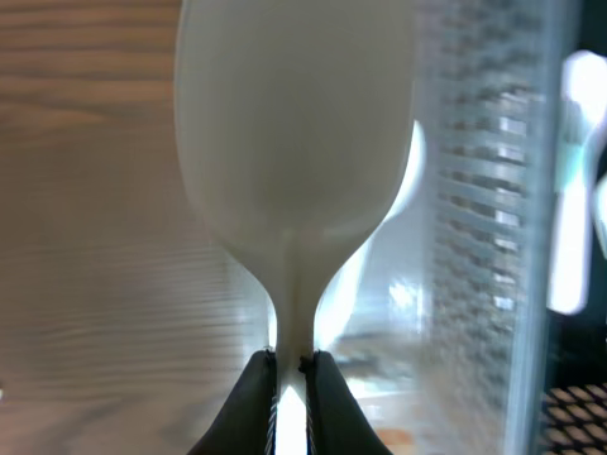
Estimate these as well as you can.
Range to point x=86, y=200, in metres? 0.242 metres.
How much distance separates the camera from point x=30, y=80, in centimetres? 22.4 centimetres.
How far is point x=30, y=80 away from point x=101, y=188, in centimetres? 7.1 centimetres.
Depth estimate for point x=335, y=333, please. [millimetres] 277 millimetres.
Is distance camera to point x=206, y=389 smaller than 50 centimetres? Yes.
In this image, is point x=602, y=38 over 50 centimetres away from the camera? No.
